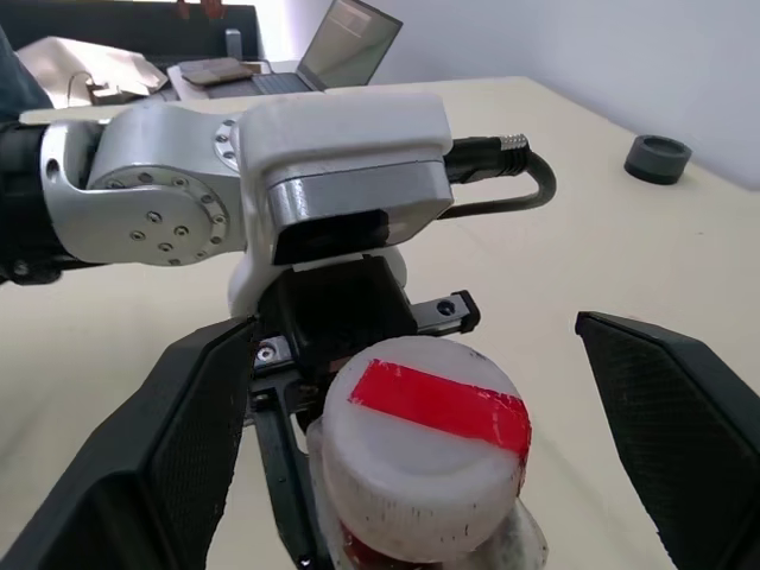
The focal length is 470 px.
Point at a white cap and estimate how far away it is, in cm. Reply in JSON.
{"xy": [420, 492], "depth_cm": 7.7}
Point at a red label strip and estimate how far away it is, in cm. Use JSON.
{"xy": [473, 412], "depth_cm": 8.6}
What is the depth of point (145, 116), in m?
0.19
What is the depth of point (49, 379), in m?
0.27
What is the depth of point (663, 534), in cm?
7.4
